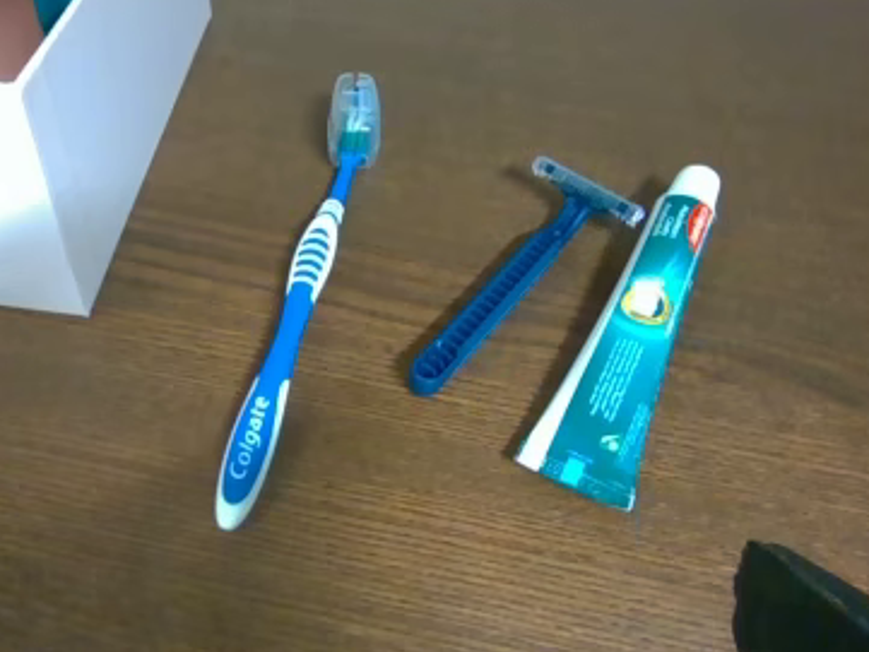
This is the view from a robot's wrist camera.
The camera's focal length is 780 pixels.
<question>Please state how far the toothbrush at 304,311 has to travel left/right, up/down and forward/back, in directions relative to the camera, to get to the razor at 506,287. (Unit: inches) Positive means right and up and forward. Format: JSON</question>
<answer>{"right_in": 2.8, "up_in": 0.3, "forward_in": 0.5}</answer>
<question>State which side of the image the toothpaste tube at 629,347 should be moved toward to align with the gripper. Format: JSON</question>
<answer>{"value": "left"}</answer>
